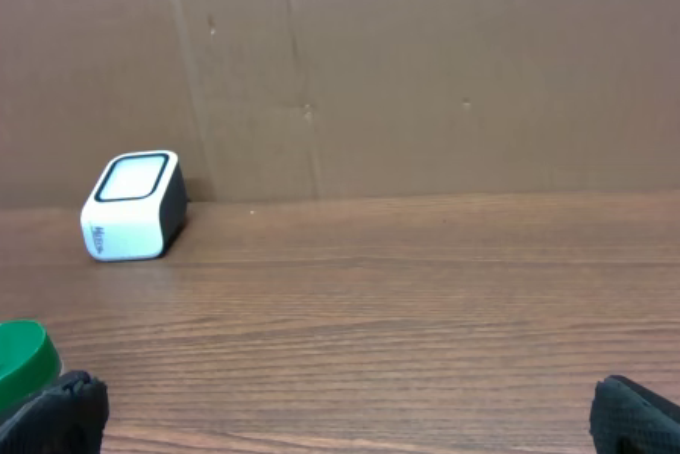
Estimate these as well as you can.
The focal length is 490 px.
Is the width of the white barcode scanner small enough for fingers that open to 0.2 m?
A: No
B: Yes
B
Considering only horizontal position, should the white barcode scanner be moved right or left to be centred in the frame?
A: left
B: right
B
